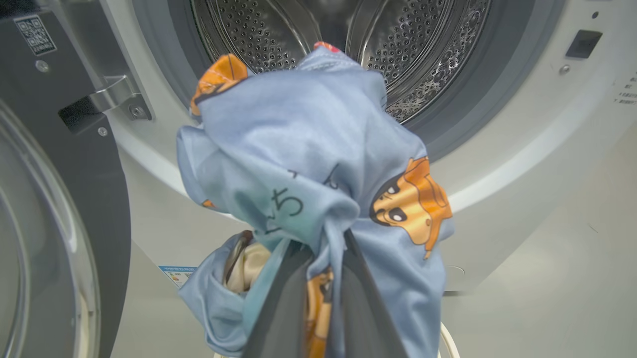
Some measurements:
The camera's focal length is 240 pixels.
Can you tell how far the surface at (449, 33) is from the camera?

~46.6 centimeters

Can you tell how far the surface at (575, 266) is from the camera?

~67.4 centimeters

Can you tell how far the surface at (532, 143) is from the camera?

~26.1 centimeters

